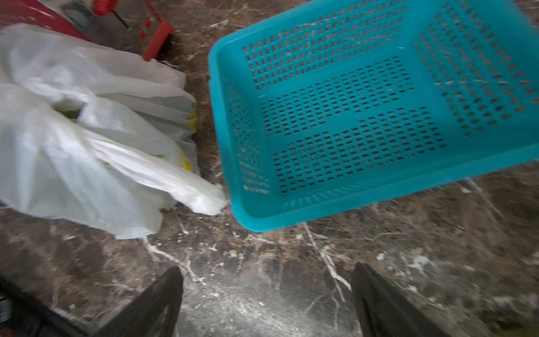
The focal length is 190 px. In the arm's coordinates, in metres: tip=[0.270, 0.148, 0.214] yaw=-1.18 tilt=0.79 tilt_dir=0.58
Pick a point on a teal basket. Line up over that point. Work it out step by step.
Teal basket: at (364, 116)
Where the gripper would land: (295, 245)
Error right in the image ≈ 0.122 m
Error up in the image ≈ 0.189 m
Image right, in the arm's axes = (cos(yaw), sin(yaw)) = (cos(-1.18), sin(-1.18)) = (0.381, -0.925)
Image up, in the arm's axes = (-sin(yaw), cos(yaw)) = (0.925, 0.381)
Move = error right × image right + error up × image up = 0.122 × (0.381, -0.925) + 0.189 × (0.925, 0.381) = (0.221, -0.041) m
Goal = tip + move = (0.270, 0.148) + (0.221, -0.041) = (0.491, 0.107) m
Length of the move = √(0.221² + (-0.041)²) = 0.225 m
Lined up to begin with (within 0.02 m)? 0.225 ≥ 0.02, so no
